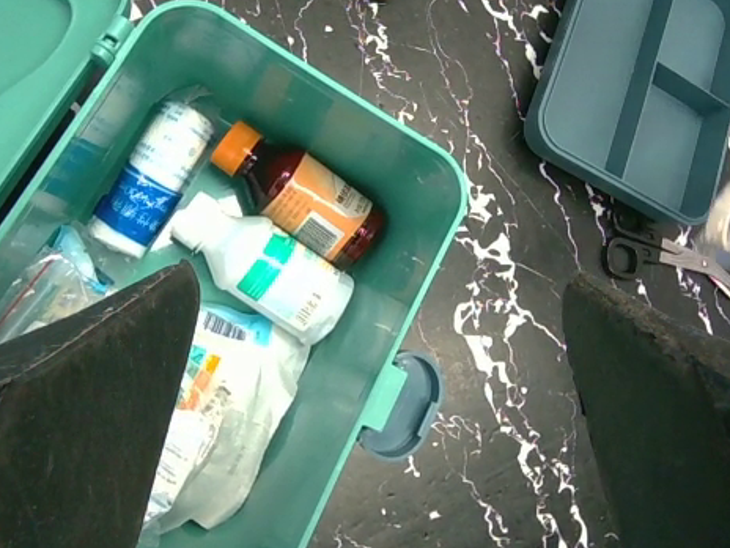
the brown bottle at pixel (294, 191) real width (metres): 0.041
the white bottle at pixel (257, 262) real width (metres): 0.041
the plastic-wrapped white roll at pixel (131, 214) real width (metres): 0.031
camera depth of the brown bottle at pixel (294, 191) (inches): 13.1
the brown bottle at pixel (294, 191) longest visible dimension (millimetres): 99
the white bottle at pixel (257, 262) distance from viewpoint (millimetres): 319
